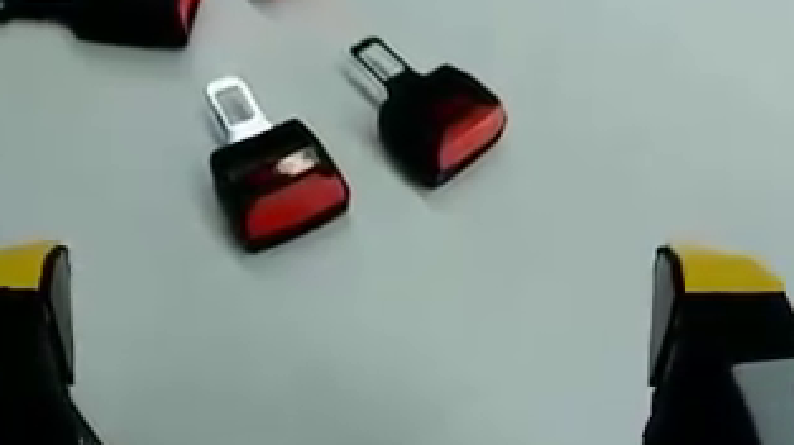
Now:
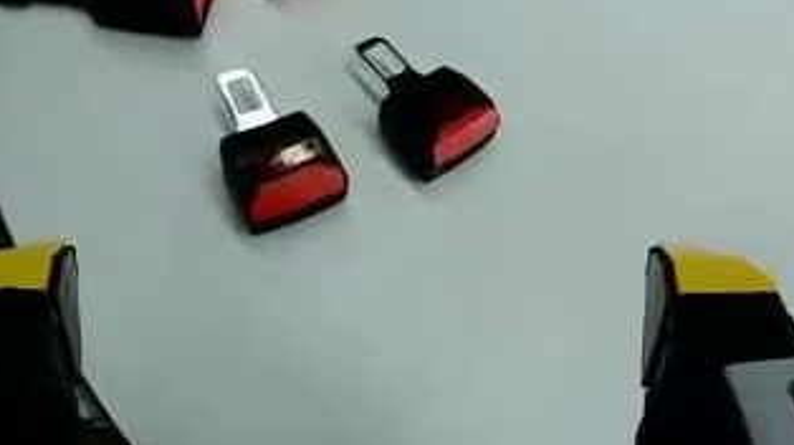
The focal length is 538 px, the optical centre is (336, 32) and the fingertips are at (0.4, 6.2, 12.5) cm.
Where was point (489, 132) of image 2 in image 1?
[496, 132]
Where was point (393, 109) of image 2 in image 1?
[393, 113]
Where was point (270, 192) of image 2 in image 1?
[266, 206]
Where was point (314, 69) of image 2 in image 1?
[307, 74]
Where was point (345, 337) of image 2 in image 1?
[353, 356]
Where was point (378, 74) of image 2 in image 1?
[375, 76]
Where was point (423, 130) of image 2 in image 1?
[426, 133]
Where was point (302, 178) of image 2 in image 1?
[300, 190]
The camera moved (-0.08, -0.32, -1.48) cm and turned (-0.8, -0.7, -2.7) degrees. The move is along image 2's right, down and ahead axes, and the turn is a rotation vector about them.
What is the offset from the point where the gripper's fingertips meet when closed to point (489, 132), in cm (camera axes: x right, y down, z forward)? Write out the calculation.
In image 1: (496, 132)
Lens distortion: small
Corrected for the turn = (496, 132) rotated by (0.8, 0.7, 2.7) degrees = (498, 132)
Shift in x = 498 − 489 = 9 px, too small to triangulate
Depth by eye ≈ 28.3 cm
Right of the camera ≈ 8.4 cm
Down from the camera ≈ 5.5 cm
From the fingertips = (right, down, depth) − fingertips = (8.4, 5.5, 28.3) − (0.4, 6.2, 12.5) = (8.0, -0.7, 15.8) cm
Would the fingertips close on that exact spot? no
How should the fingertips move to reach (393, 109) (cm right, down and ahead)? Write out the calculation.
In image 1: (393, 113)
Lens distortion: small
Corrected for the turn = (393, 113) rotated by (0.8, 0.7, 2.7) degrees = (396, 108)
Shift in x = 396 − 393 = 3 px, too small to triangulate
Depth by eye ≈ 28.4 cm
Right of the camera = (x − centre x) × depth / focal length = (393 − 336) × 28.4 / 538 = 3.0 cm
Down from the camera = (y − centre y) × depth / focal length = (109 − 32) × 28.4 / 538 = 4.1 cm
From the fingertips = (right, down, depth) − fingertips = (3.0, 4.1, 28.4) − (0.4, 6.2, 12.5) = (2.6, -2.1, 15.9) cm
Would the fingertips close on that exact spot? no
